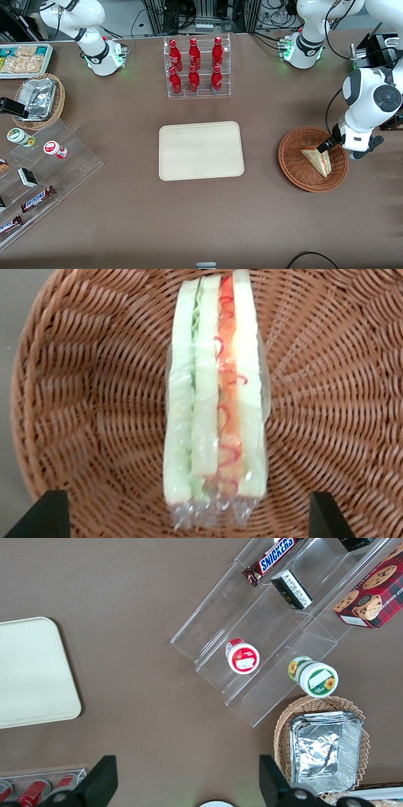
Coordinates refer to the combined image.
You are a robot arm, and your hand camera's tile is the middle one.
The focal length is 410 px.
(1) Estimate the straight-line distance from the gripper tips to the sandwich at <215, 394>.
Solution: 0.063 metres.
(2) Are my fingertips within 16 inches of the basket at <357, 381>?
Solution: Yep.
